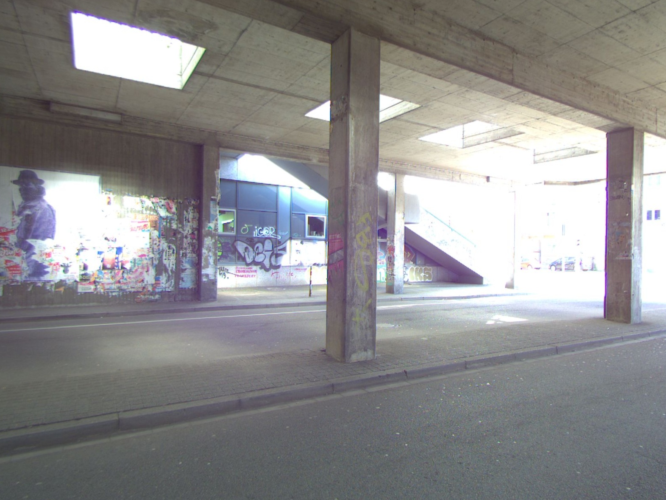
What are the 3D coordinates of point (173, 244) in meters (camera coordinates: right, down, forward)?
(-4.56, -0.16, 12.14)

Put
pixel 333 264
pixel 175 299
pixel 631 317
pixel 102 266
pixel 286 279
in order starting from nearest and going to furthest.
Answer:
pixel 333 264 < pixel 631 317 < pixel 102 266 < pixel 175 299 < pixel 286 279

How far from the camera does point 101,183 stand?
11281 mm

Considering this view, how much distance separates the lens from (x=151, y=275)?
11891 mm

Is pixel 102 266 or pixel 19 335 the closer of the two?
pixel 19 335

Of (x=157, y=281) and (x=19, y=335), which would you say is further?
(x=157, y=281)

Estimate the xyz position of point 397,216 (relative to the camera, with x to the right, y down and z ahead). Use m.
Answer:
(2.48, -1.24, 15.97)

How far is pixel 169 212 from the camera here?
1209 cm

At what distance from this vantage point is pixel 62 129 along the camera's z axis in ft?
35.7

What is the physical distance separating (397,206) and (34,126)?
11298 mm

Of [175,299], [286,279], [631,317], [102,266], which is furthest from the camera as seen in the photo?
[286,279]

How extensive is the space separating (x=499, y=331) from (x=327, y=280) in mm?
3624

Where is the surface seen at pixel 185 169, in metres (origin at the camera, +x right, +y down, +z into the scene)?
(-4.29, -2.23, 12.29)

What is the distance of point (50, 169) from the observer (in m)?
10.7

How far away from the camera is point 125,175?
453 inches

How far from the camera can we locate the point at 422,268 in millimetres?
21412

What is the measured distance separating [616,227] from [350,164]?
7031 mm

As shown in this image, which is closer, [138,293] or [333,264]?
[333,264]

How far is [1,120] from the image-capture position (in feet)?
33.5

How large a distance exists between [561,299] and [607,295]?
5278mm

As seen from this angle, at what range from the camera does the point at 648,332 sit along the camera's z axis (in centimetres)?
785

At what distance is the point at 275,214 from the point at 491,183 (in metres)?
9.67

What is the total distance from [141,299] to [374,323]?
6.88 m
